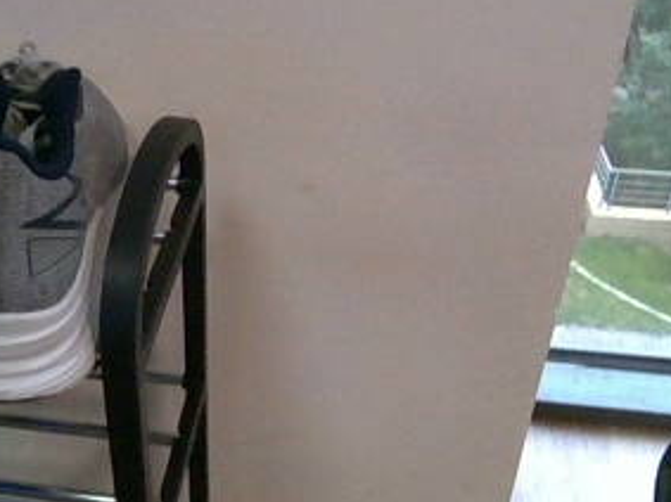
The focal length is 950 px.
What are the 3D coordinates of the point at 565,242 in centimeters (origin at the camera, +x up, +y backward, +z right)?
(0.5, -59.5, 13.5)

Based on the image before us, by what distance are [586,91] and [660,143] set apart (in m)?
0.589

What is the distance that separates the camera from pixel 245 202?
1.880 ft

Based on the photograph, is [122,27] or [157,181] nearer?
[157,181]

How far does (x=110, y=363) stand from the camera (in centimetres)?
36.5

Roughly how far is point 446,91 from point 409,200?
0.070m

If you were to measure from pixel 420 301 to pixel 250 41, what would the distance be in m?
0.201

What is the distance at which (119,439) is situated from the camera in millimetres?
380

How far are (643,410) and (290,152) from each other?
0.811m

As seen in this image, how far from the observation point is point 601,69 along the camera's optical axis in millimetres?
537

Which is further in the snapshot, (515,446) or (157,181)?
(515,446)

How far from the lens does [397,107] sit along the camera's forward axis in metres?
0.545

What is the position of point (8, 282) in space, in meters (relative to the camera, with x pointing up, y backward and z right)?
(-0.014, -0.393, -0.142)

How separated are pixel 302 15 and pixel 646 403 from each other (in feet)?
2.784

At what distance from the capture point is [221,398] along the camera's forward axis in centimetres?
65.5

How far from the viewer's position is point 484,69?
21.07 inches

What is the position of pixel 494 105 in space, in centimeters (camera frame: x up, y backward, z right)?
(8.1, -54.5, 8.6)

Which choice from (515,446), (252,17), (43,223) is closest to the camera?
(43,223)

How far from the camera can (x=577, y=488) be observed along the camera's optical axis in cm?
107.4

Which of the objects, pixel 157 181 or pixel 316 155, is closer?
pixel 157 181

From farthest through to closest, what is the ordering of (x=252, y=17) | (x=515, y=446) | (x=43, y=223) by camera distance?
(x=515, y=446), (x=252, y=17), (x=43, y=223)

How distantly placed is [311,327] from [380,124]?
0.149m

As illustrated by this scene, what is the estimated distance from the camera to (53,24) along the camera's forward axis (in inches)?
20.40
